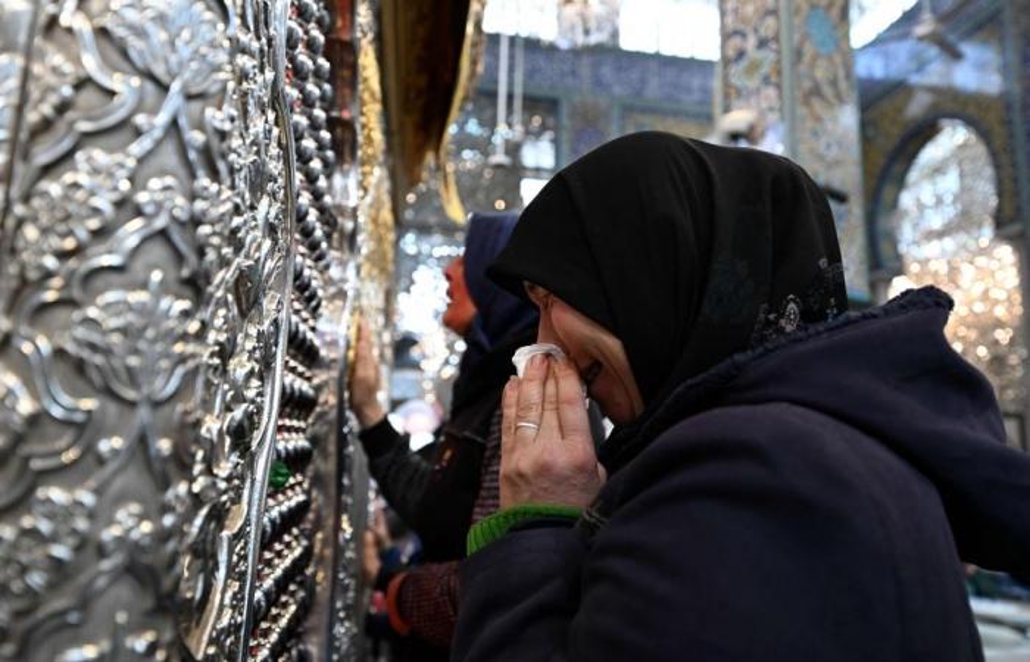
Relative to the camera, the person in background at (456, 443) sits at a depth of 1.654 metres.
